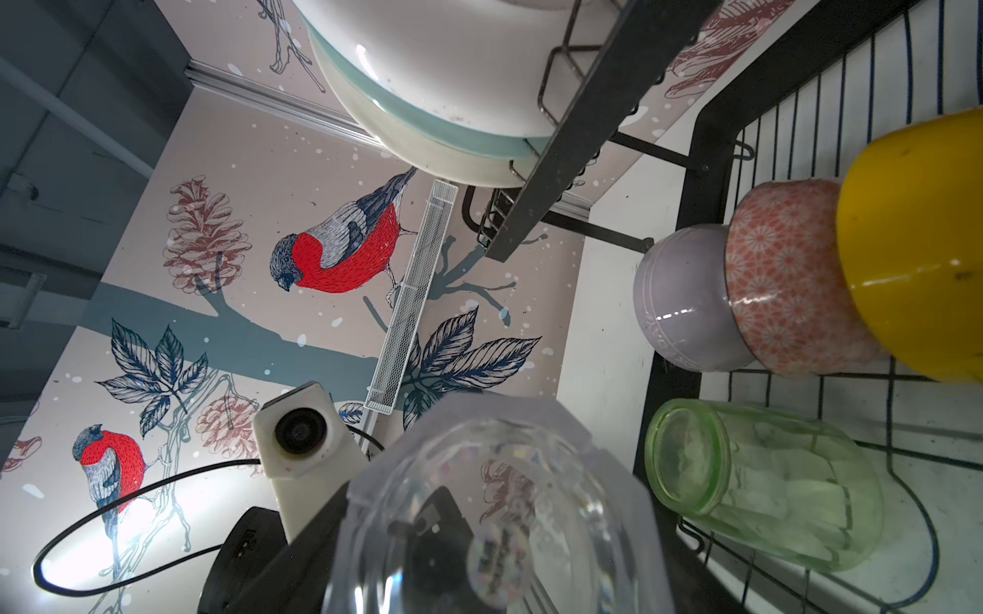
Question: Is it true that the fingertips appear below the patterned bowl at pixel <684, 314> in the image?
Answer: Yes.

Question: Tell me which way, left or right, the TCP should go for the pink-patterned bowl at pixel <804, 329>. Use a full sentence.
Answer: The side of the gripper that the pink-patterned bowl at pixel <804, 329> is on is the right.

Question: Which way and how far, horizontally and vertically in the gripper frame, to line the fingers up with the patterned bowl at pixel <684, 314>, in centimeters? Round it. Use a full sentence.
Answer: To line the gripper up with the patterned bowl at pixel <684, 314> in its own frame, it should move 14 cm right and 3 cm down.

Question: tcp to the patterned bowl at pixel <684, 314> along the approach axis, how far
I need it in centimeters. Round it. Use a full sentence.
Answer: Ignoring sideways offset, the patterned bowl at pixel <684, 314> is ahead of the fingertips along the approach axis by 16 cm.

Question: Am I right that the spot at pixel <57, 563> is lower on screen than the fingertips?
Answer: Yes.

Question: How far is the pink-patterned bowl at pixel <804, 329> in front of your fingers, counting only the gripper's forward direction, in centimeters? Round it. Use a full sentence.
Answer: To be level with the pink-patterned bowl at pixel <804, 329>, the gripper must still advance 9 cm.

